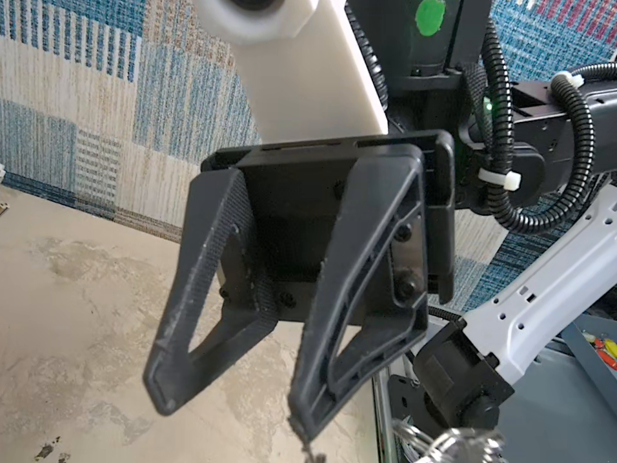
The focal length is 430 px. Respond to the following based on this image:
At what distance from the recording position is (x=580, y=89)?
11.20 inches

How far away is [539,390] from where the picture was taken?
64.8cm

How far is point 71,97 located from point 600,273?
2.312 feet

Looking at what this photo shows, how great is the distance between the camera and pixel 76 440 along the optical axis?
37.1 centimetres

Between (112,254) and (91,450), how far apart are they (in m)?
0.29

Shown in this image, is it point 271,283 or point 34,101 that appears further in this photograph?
point 34,101

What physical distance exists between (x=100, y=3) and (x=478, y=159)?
1.901ft

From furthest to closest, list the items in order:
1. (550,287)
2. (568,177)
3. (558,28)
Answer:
(558,28) → (550,287) → (568,177)

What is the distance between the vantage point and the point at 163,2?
59.8 cm

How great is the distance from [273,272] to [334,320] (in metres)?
0.08

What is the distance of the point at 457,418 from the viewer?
402 millimetres

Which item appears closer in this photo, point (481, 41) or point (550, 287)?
point (481, 41)

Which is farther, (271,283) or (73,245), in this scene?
(73,245)

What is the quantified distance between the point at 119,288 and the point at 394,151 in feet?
1.61

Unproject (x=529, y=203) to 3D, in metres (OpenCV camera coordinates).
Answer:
(0.128, -0.015, 0.250)

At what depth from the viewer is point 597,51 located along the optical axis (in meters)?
0.59

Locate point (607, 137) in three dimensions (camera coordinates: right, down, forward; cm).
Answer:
(19.4, -5.6, 28.3)

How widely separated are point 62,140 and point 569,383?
0.89 m

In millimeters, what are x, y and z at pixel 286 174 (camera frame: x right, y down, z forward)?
(-8, -19, 160)

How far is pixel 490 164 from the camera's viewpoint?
0.23 metres

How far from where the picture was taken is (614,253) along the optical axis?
0.38 meters

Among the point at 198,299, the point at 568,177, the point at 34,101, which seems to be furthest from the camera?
the point at 34,101

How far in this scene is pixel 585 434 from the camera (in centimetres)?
59.6
